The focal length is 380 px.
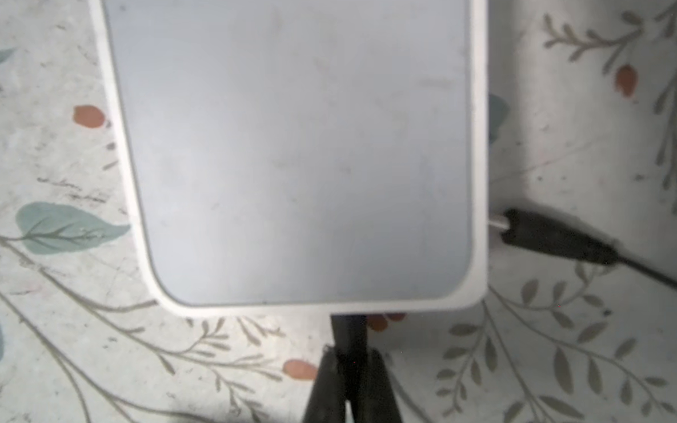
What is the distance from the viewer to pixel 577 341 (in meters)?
0.10

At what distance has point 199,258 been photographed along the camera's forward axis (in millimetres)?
81

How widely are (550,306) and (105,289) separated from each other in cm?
11.9

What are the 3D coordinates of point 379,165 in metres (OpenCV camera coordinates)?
(0.008, -0.008, 0.071)

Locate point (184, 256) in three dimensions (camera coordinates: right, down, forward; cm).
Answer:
(-3.1, 0.8, 8.1)

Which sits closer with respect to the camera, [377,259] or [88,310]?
[377,259]

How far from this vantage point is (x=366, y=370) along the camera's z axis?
0.09 meters

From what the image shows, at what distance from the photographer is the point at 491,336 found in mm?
105

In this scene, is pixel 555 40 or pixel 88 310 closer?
pixel 555 40

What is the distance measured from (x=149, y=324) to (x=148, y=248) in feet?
0.14

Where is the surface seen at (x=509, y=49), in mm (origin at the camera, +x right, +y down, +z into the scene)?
(39, -34, 81)

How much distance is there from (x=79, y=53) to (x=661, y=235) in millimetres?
147

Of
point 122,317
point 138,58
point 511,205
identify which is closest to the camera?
point 138,58

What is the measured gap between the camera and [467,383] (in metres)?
0.11

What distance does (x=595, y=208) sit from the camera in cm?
9.1

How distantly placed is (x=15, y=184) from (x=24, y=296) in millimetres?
31

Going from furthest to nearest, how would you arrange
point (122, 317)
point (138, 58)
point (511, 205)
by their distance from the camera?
1. point (122, 317)
2. point (511, 205)
3. point (138, 58)

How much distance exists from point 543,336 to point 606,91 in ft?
0.20

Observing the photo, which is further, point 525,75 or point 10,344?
point 10,344

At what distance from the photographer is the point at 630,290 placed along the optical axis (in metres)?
0.10

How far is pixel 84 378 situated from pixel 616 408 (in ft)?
0.49

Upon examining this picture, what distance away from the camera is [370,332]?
10.8 cm

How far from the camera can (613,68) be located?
8.0 centimetres
